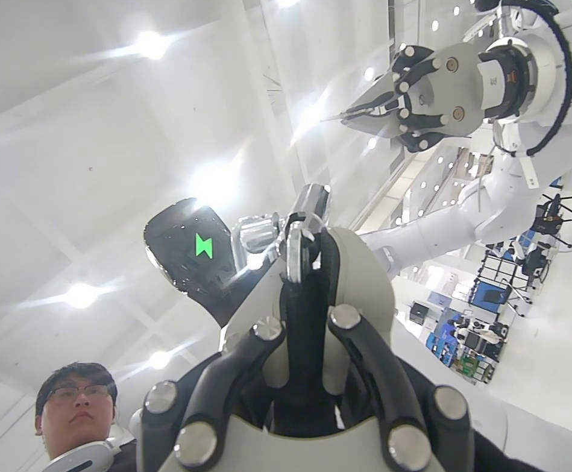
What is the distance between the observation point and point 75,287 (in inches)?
140.41

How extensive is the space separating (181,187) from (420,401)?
161.76 inches

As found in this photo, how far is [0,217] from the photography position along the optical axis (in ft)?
9.579

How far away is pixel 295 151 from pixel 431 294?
3673 mm

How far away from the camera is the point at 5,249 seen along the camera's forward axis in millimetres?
3040

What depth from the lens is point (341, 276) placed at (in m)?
0.097

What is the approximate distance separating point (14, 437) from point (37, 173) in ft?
11.365

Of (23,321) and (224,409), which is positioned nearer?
(224,409)

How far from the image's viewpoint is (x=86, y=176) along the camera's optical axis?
3234 mm

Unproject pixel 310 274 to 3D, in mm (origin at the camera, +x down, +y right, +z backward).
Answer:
(14, 10, -107)

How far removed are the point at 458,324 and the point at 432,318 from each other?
547 mm

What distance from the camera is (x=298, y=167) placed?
4821 mm

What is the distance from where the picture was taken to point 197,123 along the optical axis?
372.4cm

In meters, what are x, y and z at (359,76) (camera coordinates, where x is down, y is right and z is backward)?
(-2.747, 1.302, -4.987)

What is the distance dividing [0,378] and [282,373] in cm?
530.5

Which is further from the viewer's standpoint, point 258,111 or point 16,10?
point 258,111

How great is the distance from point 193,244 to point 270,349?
0.537m

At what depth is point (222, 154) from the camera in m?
4.048

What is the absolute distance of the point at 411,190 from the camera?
5.985 meters

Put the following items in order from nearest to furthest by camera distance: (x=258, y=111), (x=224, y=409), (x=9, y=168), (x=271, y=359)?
1. (x=224, y=409)
2. (x=271, y=359)
3. (x=9, y=168)
4. (x=258, y=111)

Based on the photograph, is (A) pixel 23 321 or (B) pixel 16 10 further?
(A) pixel 23 321

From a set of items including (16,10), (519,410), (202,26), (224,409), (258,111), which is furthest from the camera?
(258,111)

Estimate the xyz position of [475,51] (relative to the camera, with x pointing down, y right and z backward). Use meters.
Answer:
(-0.153, 0.157, -0.230)
